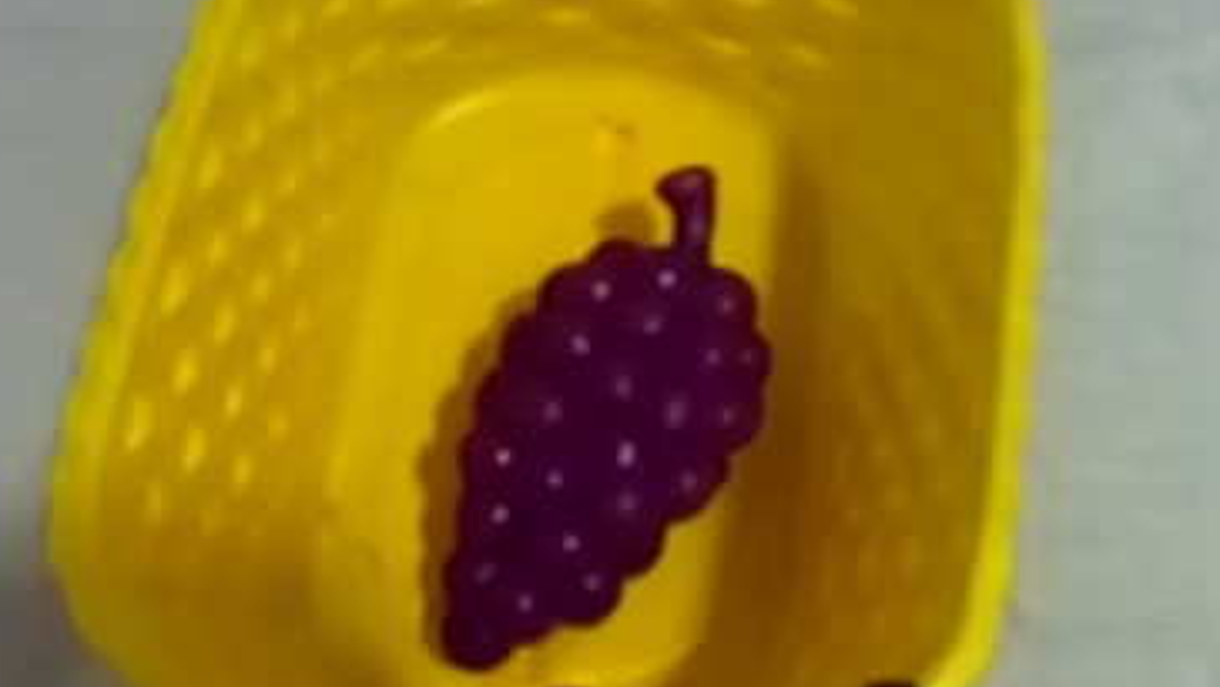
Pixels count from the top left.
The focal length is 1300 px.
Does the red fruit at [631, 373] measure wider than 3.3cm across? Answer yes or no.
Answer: Yes.
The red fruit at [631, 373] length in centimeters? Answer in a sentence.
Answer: I'd say 12.1cm.
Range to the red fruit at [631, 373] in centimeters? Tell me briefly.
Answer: Around 33.2cm.
